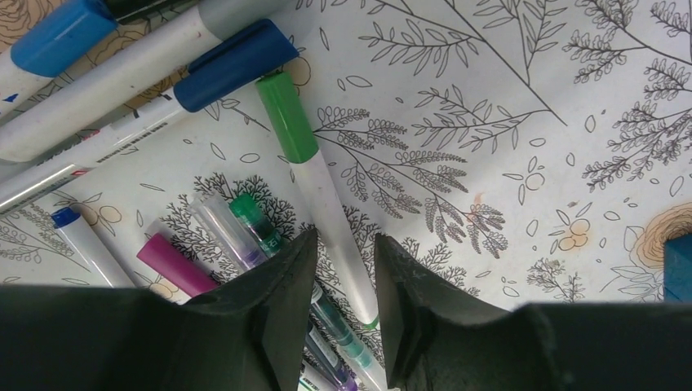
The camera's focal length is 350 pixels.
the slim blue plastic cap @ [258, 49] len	4.0 centimeters.
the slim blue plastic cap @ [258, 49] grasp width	1.4 centimeters.
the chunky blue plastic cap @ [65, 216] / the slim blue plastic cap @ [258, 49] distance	10.3 centimeters.
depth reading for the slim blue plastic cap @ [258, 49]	10.7 centimeters.
